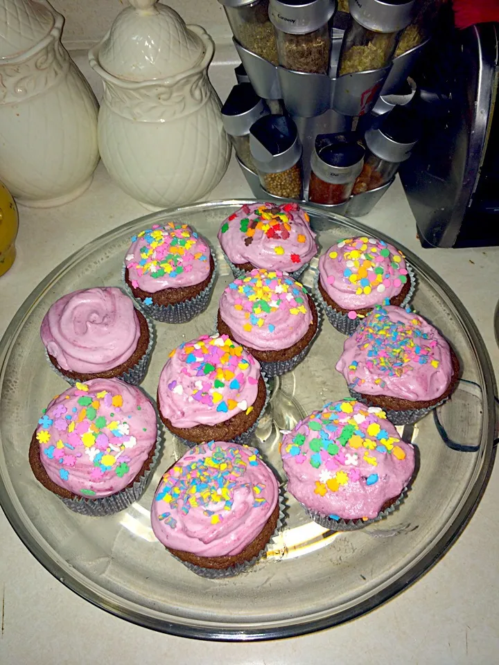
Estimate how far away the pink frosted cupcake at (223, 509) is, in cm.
31.7
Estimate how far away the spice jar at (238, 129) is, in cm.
39.9
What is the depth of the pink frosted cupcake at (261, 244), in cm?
41.4
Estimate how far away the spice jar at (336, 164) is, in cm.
39.1
